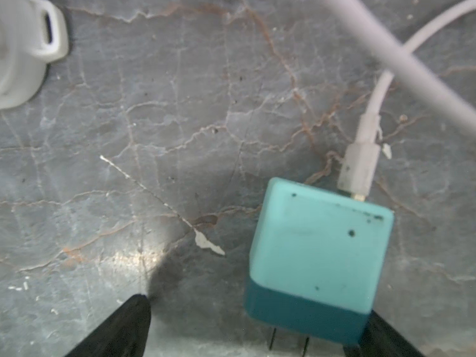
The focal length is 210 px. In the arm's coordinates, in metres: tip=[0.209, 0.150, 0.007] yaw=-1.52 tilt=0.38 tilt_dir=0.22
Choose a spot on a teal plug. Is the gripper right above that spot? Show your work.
Teal plug: at (321, 236)
Going straight down, the gripper lands at: (244, 299)
Offset right in the image ≈ 0.027 m
Offset up in the image ≈ 0.036 m
Image right, in the arm's axes = (cos(yaw), sin(yaw)) = (cos(-1.52), sin(-1.52)) = (0.051, -0.999)
Image up, in the arm's axes = (-sin(yaw), cos(yaw)) = (0.999, 0.051)
Move = offset right × image right + offset up × image up = 0.027 × (0.051, -0.999) + 0.036 × (0.999, 0.051) = (0.037, -0.025) m
New position = tip + move = (0.209, 0.150) + (0.037, -0.025) = (0.246, 0.125) m
Distance to move = √(0.037² + (-0.025)²) = 0.045 m
Lined up (within 0.02 m)? 0.045 ≥ 0.02, so no
